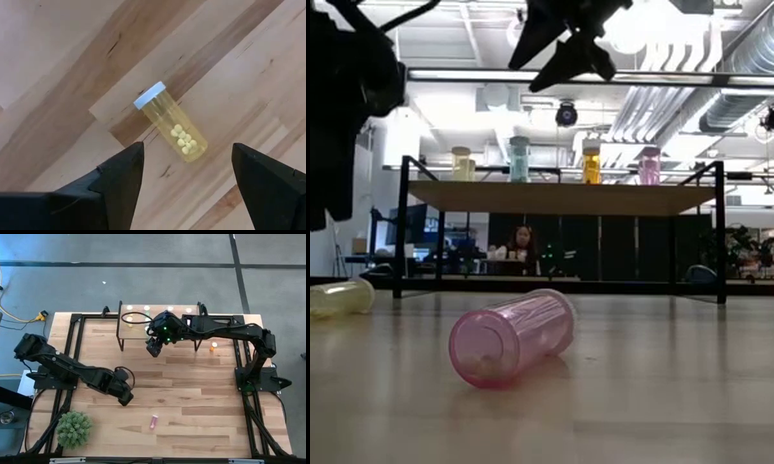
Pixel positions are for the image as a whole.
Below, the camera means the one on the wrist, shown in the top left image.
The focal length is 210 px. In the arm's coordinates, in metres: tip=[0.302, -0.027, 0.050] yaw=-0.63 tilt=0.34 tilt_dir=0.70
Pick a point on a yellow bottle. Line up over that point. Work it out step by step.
Yellow bottle: at (171, 130)
Going straight down, the gripper lands at: (180, 138)
Error right in the image: about -0.007 m
Error up in the image: about 0.006 m
Image right, in the arm's axes = (cos(yaw), sin(yaw)) = (cos(-0.63), sin(-0.63)) = (0.808, -0.589)
Image up, in the arm's axes = (-sin(yaw), cos(yaw)) = (0.589, 0.808)
Move = error right * image right + error up * image up = -0.007 * (0.808, -0.589) + 0.006 * (0.589, 0.808) = (-0.002, 0.009) m
New position = tip + move = (0.302, -0.027) + (-0.002, 0.009) = (0.300, -0.018) m
Length of the move = sqrt((-0.002)^2 + 0.009^2) = 0.009 m
Lined up before moving (within 0.02 m)? 0.009 < 0.02, so yes
